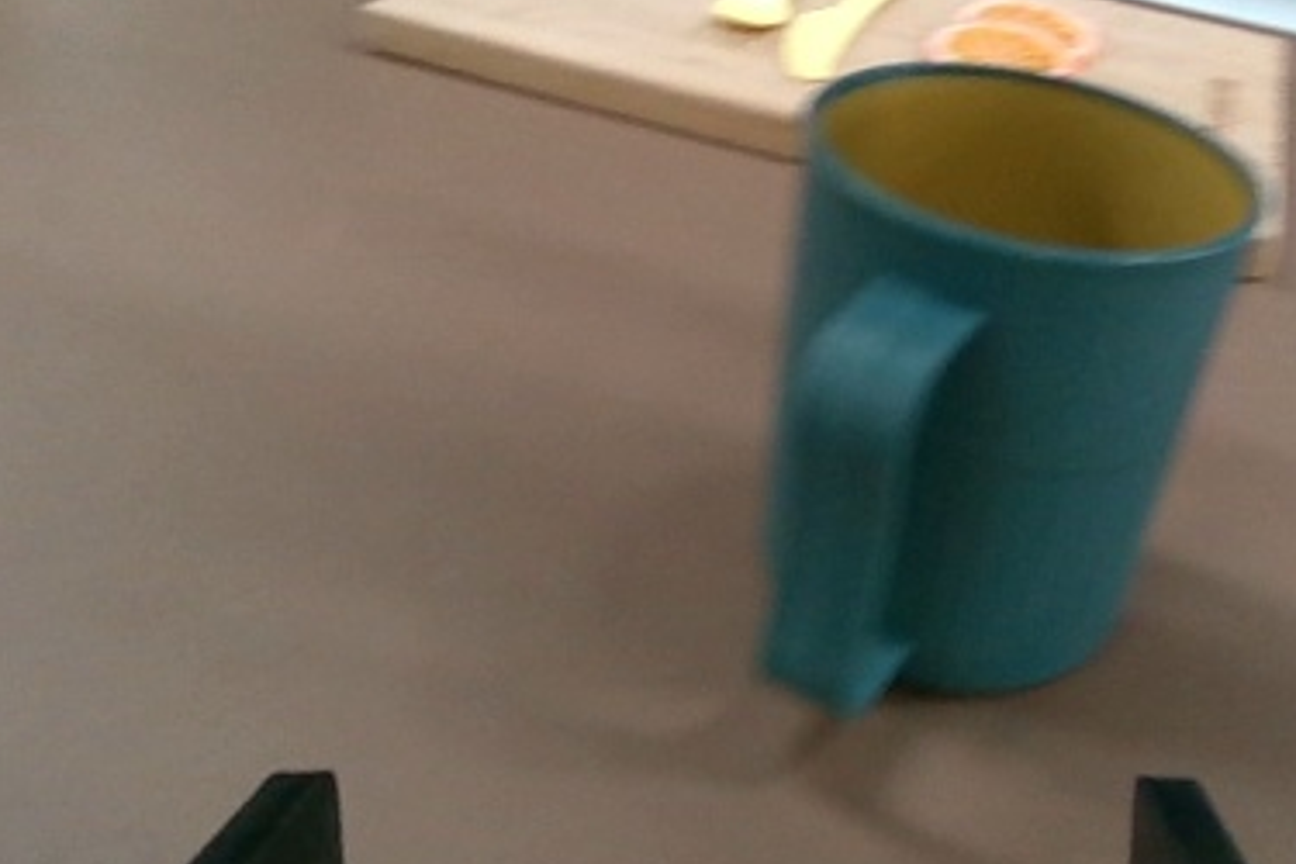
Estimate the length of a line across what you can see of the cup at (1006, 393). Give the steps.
Physical size ≈ 12.1 cm
Edge pixels: (972, 695), (1043, 77)
Apparent size = √((1043 - 972)² + (695 - 77)²) = 622 px
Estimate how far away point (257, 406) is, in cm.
29.9
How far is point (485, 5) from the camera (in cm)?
50.4
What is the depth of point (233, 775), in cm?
21.4
